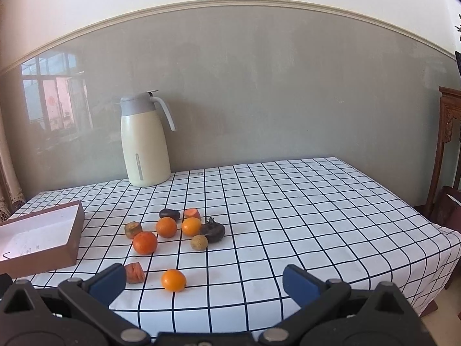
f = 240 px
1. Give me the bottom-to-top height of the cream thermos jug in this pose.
About 24.7 centimeters
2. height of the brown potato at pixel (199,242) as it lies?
About 2.2 centimeters
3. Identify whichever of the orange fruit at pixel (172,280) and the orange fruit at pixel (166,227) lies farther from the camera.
The orange fruit at pixel (166,227)
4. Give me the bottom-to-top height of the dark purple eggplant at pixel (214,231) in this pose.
About 2.9 centimeters
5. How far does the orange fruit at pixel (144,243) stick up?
About 3.4 centimeters
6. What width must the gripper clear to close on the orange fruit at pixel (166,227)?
About 3.8 centimeters
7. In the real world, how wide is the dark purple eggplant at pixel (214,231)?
About 4.0 centimeters
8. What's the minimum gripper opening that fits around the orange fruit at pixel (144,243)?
About 4.2 centimeters
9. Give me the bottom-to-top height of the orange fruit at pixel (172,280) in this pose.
About 2.6 centimeters
